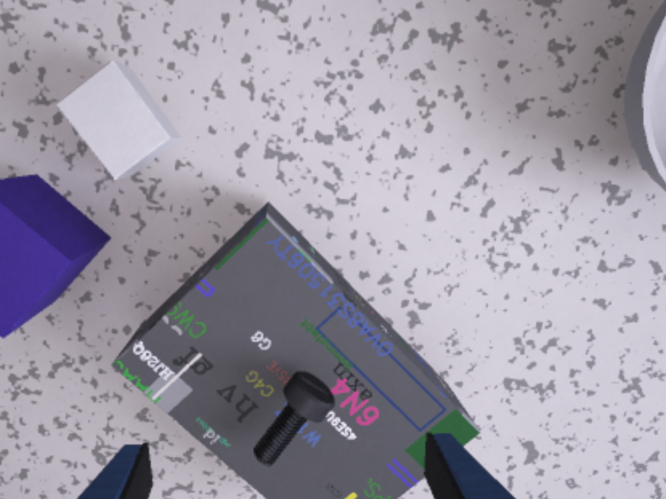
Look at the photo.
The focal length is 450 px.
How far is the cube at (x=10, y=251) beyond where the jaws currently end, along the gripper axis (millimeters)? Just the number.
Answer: 94
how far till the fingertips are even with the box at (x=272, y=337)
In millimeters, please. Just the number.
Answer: 95
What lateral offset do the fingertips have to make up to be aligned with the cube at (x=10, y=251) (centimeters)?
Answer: left by 12
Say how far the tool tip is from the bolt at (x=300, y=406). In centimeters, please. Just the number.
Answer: 8
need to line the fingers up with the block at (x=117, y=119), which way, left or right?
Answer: left
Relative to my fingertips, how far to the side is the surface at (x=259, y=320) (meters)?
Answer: left by 0.01
